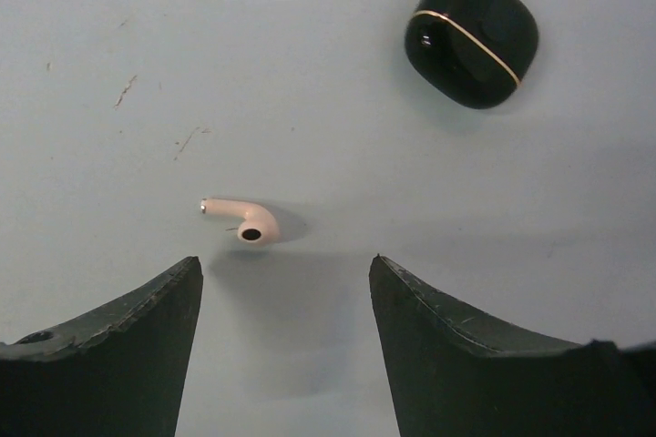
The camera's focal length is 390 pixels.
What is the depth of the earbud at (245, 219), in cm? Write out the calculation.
Actual size ~ 3.0 cm
Edges: (214, 198), (276, 240)
Size in pixels = sqrt((276 - 214)**2 + (240 - 198)**2) = 75 px
Distance from the camera = focal length * actual size / size in pixels = 390 * 3.0 / 75 = 15.6 cm
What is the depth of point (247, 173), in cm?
15.8
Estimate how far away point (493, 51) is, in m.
0.15
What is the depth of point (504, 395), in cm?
5.8
